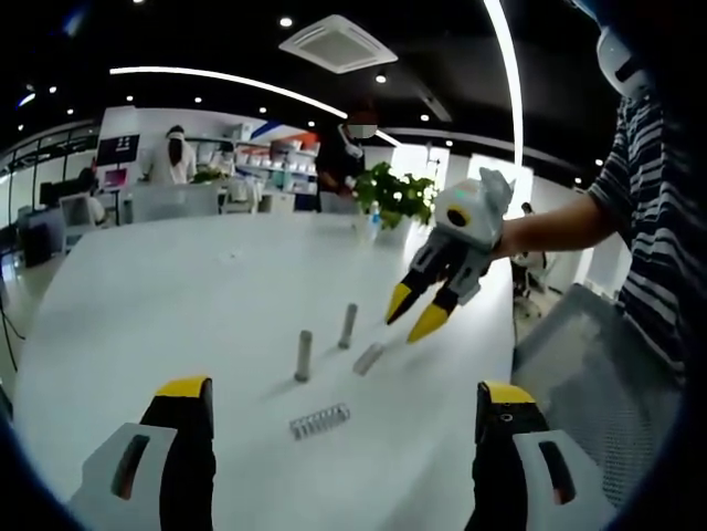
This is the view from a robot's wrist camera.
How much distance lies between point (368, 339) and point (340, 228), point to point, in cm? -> 82.4
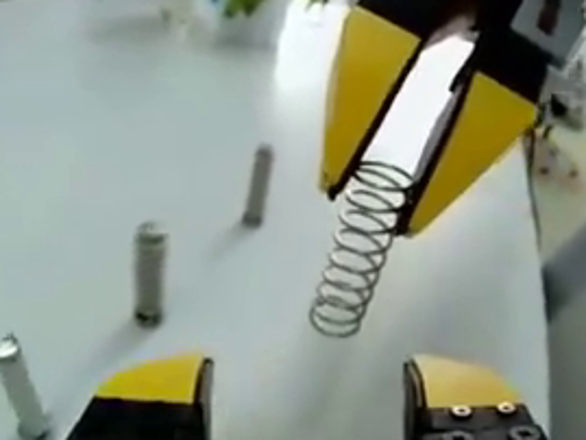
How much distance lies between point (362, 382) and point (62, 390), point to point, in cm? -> 14.4
